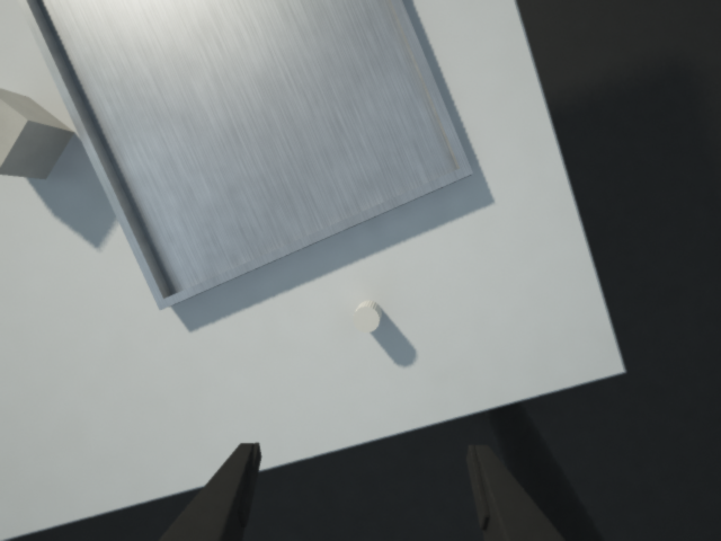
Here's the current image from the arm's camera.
From the TCP, which is closer: the tray at 246,124 or the cap at 367,317? Answer in JSON. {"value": "cap"}
In the approach direction, what's the distance between the fingertips and the cube at 29,136? [mm] Answer in JSON. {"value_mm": 236}
Please identify which of the surface at 427,361 and the surface at 193,32 is closest to the gripper fingertips. Answer in JSON. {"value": "surface at 427,361"}
